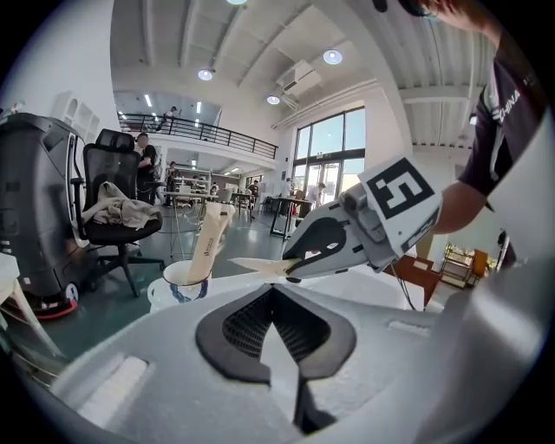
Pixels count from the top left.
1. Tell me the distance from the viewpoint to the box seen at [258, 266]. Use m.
0.185 m.
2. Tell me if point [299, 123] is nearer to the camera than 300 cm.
No.
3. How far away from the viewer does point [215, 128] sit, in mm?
4920 mm.
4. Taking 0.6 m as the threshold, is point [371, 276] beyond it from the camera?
No.
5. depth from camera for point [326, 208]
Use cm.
17.8 cm.
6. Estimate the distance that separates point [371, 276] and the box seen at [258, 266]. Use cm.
47.6 cm.
